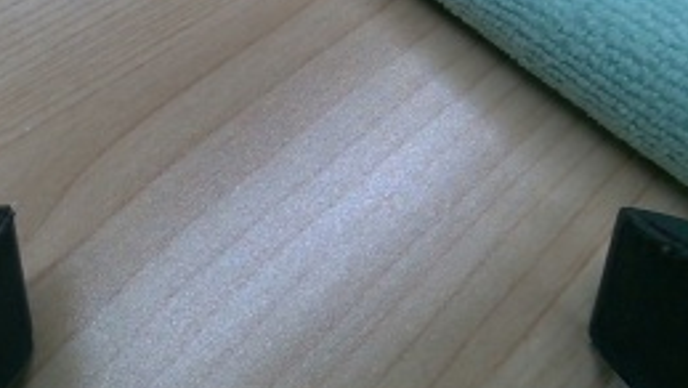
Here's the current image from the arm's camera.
The cloth located at column 644, row 38 — depth? (in millimeters) Just the number. 108
How far away from the viewer does the point at column 601, row 174 sit? (in millimeters) Just the number. 117
Give me the direct distance from the point at column 426, row 328 to the cloth located at column 644, row 38. (in millimeters) Just the number. 63
Is the separation between the point at column 104, row 97 and the camera under 50 mm? No.
please estimate depth for the point at column 426, row 328
(in millimeters) Just the number. 99
